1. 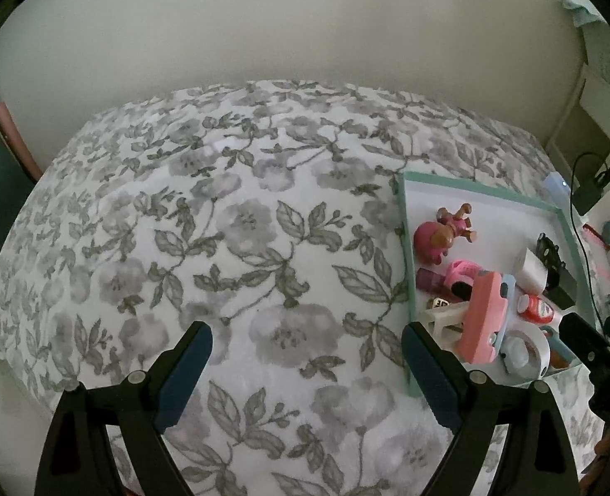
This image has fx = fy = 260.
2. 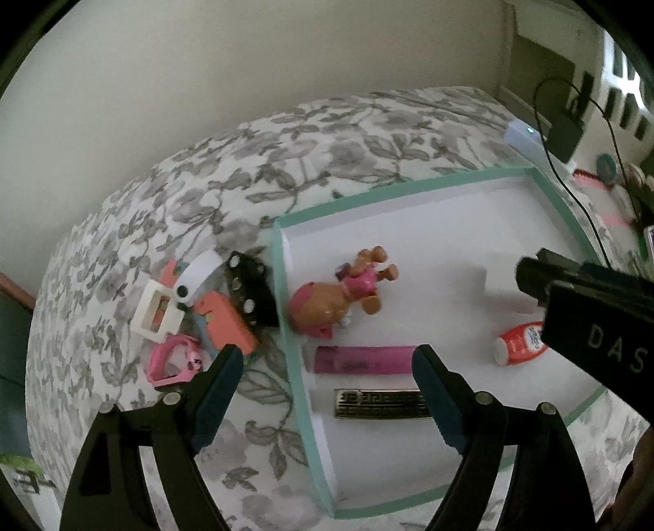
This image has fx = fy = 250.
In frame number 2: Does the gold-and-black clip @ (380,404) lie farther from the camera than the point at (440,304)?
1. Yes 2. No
2

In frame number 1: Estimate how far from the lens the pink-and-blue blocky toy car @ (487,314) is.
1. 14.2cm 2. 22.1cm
1

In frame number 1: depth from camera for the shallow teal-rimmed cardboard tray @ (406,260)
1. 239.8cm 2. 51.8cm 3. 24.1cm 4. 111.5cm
3

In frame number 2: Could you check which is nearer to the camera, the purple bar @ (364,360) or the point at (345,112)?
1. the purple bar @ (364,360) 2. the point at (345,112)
1

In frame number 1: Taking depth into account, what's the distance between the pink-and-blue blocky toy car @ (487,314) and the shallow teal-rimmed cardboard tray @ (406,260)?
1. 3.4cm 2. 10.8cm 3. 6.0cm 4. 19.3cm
2

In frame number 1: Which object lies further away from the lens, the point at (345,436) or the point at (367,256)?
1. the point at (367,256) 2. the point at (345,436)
1

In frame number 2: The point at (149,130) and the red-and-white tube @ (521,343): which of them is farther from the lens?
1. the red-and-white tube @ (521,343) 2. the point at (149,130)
2

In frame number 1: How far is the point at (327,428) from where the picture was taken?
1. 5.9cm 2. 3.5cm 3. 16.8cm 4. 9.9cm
3

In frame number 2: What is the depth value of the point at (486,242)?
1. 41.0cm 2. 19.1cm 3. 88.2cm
2

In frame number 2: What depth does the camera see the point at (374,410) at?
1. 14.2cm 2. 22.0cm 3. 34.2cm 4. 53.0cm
1

